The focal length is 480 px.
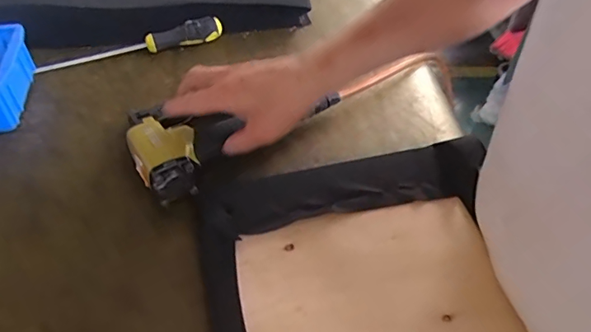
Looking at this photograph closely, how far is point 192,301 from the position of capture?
0.411 metres

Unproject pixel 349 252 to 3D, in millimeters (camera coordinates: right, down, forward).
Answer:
(50, 80, 445)

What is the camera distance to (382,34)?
0.431 meters

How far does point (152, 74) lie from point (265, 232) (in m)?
0.300

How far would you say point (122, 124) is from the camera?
1.862 feet

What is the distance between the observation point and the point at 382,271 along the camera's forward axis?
1.416 ft

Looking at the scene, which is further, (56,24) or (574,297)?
(56,24)

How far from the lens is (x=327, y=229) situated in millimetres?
461

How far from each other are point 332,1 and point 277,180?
418 mm

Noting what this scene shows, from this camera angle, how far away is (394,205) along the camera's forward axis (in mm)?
482

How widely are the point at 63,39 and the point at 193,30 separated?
0.575 ft

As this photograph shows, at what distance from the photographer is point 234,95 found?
438 millimetres

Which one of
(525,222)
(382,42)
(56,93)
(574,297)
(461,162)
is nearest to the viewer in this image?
(574,297)

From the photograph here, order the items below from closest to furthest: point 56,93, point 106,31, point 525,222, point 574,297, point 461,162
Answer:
point 574,297
point 525,222
point 461,162
point 56,93
point 106,31

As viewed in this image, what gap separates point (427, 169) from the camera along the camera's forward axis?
515 mm

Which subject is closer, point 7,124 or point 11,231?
point 11,231

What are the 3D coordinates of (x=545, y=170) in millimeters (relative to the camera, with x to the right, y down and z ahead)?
(165, 3, 318)

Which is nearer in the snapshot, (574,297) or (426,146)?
(574,297)

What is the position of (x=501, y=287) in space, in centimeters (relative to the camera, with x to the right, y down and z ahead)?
(17.7, 10.4, 41.3)

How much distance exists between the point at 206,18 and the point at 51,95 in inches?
9.18

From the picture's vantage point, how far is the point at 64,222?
1.533 ft

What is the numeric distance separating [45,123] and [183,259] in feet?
0.819

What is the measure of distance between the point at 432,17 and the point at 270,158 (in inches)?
8.50
